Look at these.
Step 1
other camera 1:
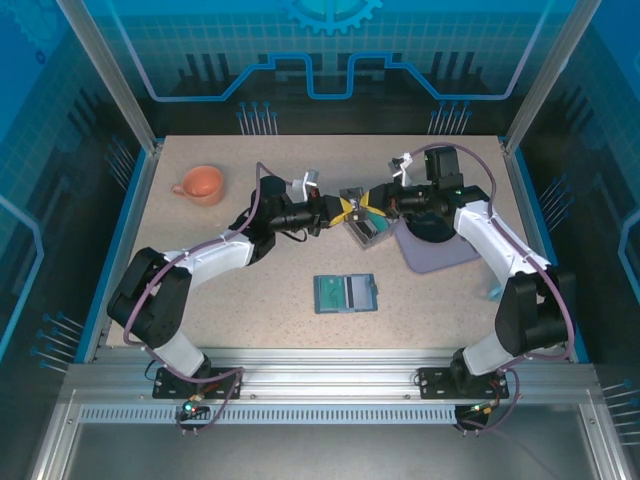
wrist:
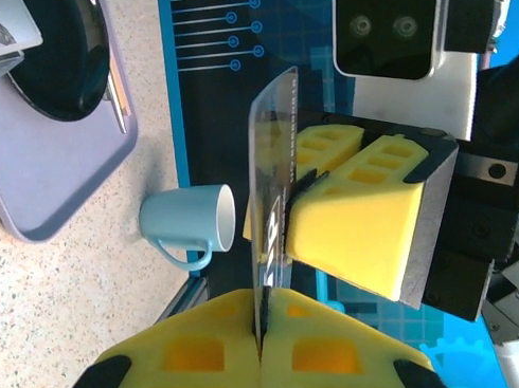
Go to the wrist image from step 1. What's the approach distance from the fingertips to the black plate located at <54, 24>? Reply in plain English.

Along the tool axis, the black plate located at <54, 24> sits beyond the tool tip by 28.9 cm.

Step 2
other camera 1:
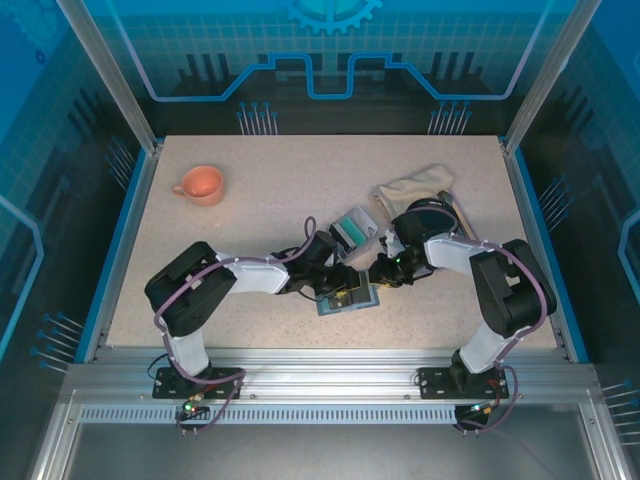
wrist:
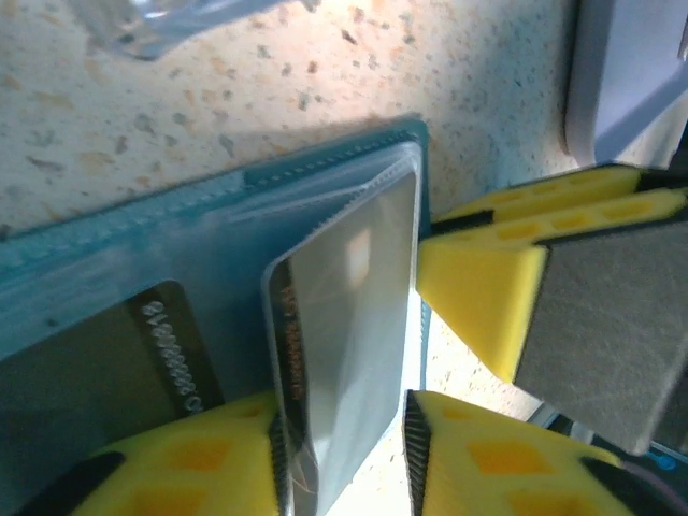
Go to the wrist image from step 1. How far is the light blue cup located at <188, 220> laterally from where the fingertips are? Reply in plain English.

Seen from the wrist camera, the light blue cup located at <188, 220> is offset from the fingertips by 8.7 cm to the left.

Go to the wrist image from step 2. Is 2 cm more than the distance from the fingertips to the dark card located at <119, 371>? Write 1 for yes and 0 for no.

0

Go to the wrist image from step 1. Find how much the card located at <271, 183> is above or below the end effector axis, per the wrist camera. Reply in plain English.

In end-effector coordinates, the vertical delta from the gripper's pointing axis to the card located at <271, 183> is 2.9 cm up.

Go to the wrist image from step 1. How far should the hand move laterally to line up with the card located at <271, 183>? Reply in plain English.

I need to move sideways to line up with the card located at <271, 183>, and the move is 0.2 cm to the right.

